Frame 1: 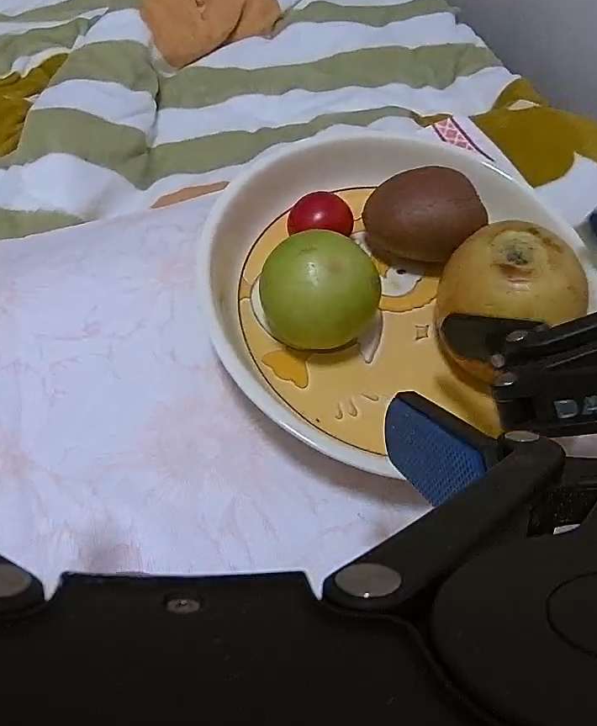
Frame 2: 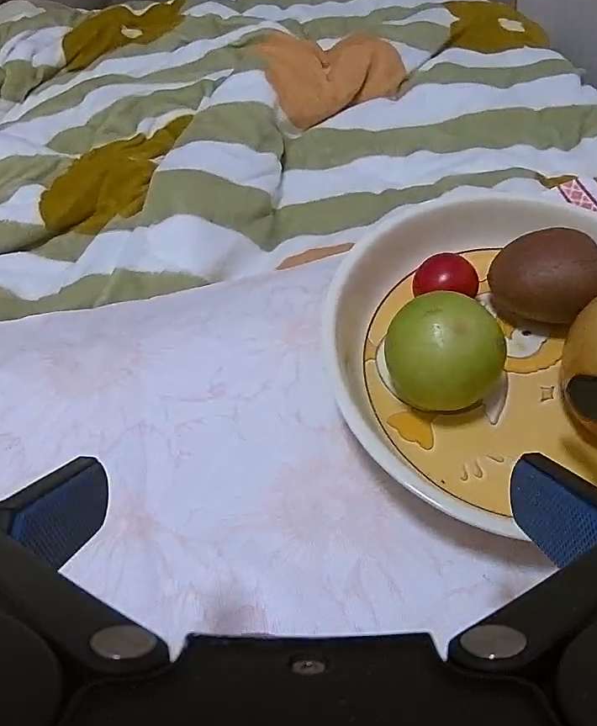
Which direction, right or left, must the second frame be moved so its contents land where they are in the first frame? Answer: left
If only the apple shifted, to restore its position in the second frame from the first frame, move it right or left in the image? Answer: right
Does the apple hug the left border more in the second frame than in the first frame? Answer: no
